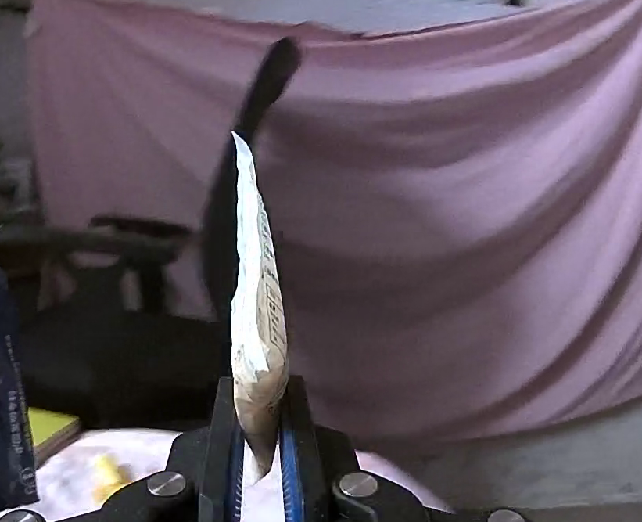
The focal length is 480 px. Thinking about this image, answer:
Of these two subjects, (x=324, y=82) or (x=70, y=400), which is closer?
(x=70, y=400)

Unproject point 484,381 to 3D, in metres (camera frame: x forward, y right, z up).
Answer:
(1.044, 0.382, -0.273)

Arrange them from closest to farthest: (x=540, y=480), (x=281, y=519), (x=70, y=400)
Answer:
1. (x=281, y=519)
2. (x=70, y=400)
3. (x=540, y=480)

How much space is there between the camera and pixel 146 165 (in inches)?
41.67

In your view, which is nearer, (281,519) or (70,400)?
(281,519)

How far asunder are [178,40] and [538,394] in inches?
47.48

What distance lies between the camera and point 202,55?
3.409 feet

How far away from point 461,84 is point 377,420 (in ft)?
2.579

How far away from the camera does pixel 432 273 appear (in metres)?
1.034

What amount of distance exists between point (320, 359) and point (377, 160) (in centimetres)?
45.9

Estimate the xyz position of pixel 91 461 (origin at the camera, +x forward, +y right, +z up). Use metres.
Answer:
(0.329, -0.179, -0.162)

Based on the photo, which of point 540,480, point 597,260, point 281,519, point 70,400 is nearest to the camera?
point 281,519

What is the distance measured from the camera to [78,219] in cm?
103.3

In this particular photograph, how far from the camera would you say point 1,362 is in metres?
0.134

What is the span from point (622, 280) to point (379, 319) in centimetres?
60.9

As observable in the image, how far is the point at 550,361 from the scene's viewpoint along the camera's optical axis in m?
1.016

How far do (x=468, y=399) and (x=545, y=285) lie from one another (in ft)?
1.033

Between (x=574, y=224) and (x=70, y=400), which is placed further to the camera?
(x=574, y=224)

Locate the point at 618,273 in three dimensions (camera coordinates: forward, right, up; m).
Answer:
(0.984, 0.712, -0.027)

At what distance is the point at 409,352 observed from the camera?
1.059 meters

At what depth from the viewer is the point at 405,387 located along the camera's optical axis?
1.061 m

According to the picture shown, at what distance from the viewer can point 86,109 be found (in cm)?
105.4

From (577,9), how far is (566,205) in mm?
518
